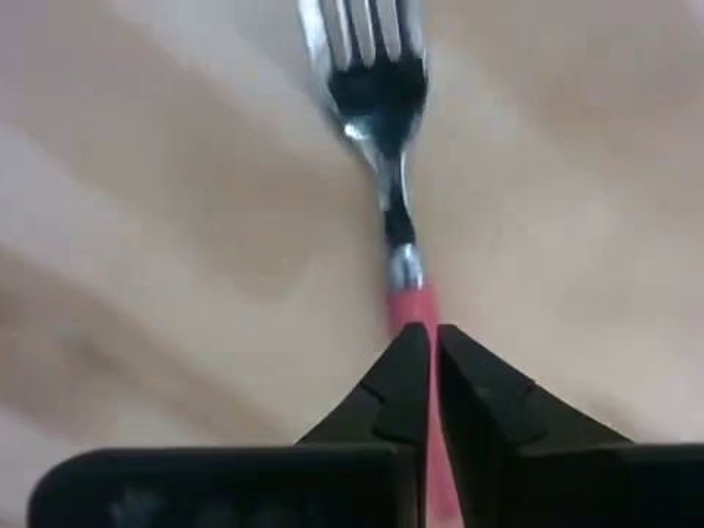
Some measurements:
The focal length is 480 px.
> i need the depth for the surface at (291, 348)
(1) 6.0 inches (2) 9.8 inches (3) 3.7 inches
1
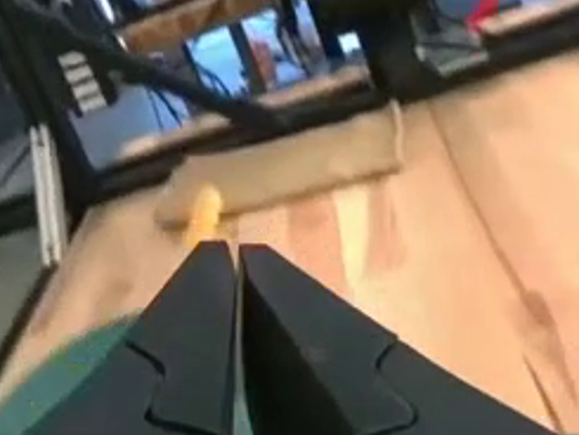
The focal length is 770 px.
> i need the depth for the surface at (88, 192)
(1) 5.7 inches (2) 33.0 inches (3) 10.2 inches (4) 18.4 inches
2
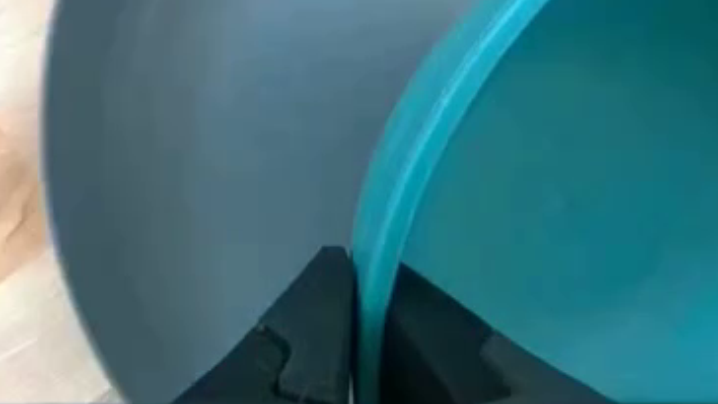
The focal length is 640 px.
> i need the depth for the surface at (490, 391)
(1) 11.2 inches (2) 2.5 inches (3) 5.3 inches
2
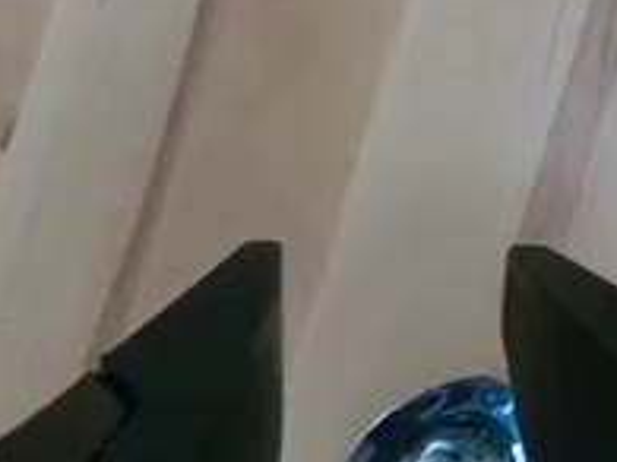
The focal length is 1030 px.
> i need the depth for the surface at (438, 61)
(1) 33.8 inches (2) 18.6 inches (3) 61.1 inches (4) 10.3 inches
4
